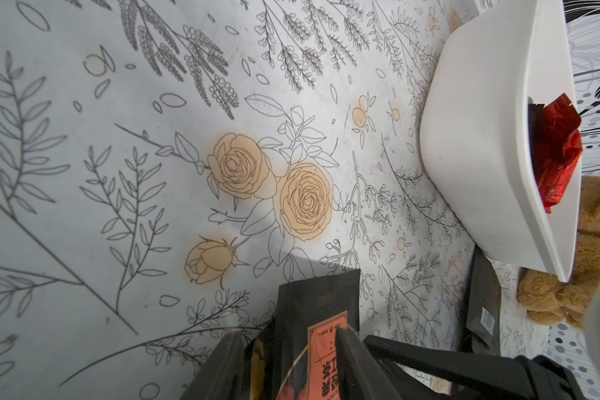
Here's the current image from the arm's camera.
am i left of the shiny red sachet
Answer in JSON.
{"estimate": true}
